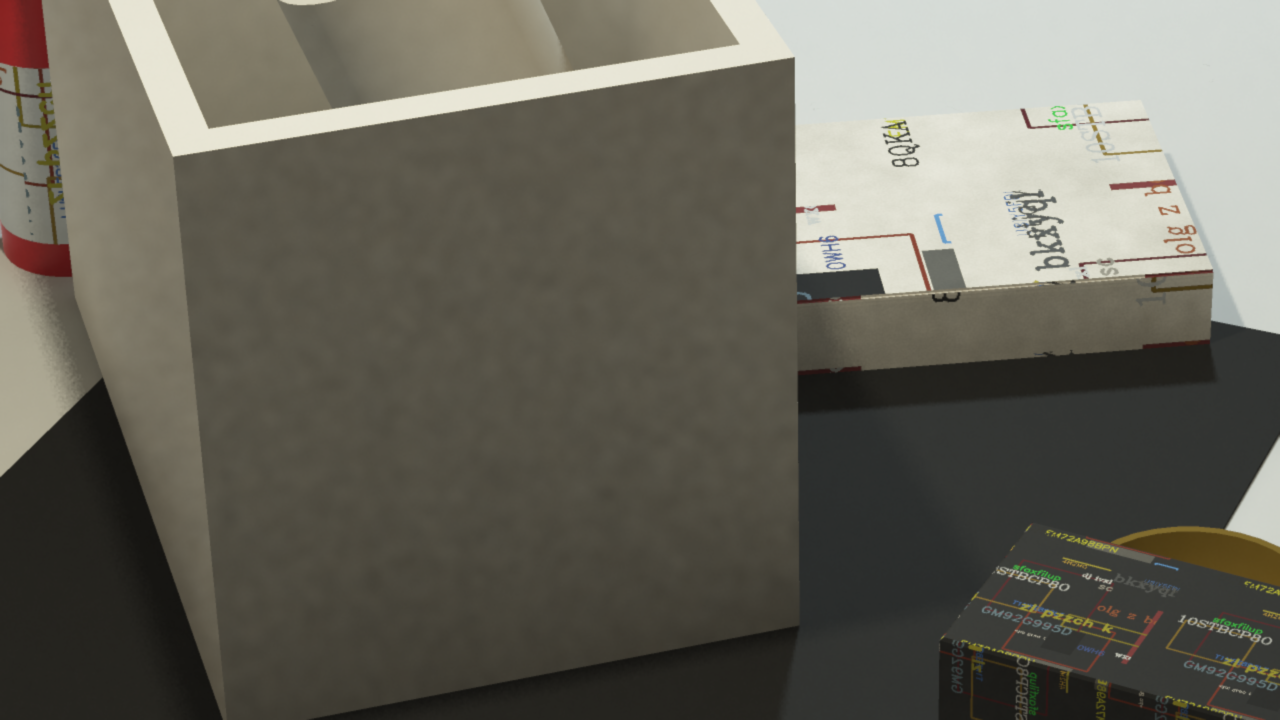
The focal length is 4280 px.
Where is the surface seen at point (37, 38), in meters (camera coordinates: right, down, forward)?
(-0.230, -0.123, 1.632)

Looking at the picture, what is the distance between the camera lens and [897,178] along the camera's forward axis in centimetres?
166.8

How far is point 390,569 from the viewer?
1.410m

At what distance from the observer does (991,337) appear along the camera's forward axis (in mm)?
1607

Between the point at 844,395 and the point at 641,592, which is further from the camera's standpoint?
the point at 844,395

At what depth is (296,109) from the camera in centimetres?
164.1

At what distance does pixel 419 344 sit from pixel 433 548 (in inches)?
3.11

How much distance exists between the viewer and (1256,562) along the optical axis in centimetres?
146.2

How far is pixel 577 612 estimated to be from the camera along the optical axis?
4.724 ft

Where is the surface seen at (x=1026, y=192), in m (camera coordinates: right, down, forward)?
(0.150, -0.065, 1.656)

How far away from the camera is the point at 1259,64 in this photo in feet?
5.947

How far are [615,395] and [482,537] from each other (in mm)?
66

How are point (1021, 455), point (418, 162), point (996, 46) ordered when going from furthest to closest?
point (996, 46) → point (1021, 455) → point (418, 162)

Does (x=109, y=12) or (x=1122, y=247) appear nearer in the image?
(x=109, y=12)

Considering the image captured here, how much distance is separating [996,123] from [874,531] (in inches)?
9.83

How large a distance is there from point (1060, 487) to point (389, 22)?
303mm

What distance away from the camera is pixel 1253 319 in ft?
5.368
